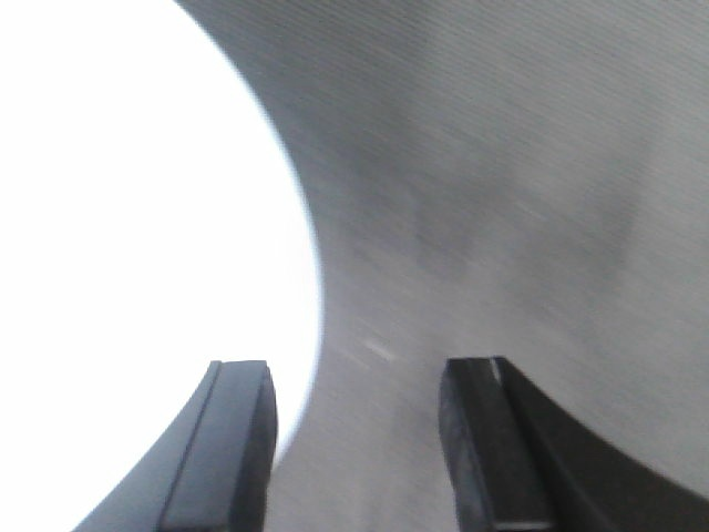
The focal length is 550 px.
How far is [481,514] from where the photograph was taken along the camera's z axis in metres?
0.074

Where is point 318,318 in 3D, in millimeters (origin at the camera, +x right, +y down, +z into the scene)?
(-10, 20, 152)

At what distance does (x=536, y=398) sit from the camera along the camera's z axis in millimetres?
91

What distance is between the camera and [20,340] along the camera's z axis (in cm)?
15.1

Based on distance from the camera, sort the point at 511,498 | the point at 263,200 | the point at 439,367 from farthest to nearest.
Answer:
the point at 439,367 > the point at 263,200 > the point at 511,498

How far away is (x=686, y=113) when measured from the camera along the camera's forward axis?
142mm

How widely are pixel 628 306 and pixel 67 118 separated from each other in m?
0.157

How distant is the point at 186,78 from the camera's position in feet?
0.430

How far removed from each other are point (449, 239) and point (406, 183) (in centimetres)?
2.0

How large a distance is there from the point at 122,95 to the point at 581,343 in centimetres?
13.9

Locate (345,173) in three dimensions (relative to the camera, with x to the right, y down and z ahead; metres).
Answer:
(-0.002, -0.019, 0.141)

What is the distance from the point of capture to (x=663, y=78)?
0.139 meters

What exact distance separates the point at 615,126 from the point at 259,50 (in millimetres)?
92

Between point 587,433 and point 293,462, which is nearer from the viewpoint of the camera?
point 587,433

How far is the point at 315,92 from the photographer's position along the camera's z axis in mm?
136

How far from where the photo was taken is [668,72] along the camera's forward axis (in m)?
0.139

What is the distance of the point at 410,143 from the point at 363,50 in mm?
25

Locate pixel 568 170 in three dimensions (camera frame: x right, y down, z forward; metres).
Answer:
(0.056, -0.020, 0.144)

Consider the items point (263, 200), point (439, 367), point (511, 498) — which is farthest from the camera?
point (439, 367)

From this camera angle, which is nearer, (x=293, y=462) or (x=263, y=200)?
(x=263, y=200)

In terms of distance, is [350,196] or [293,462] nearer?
[350,196]

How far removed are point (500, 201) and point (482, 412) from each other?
0.231ft

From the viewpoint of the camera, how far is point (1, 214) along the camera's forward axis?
0.142 metres
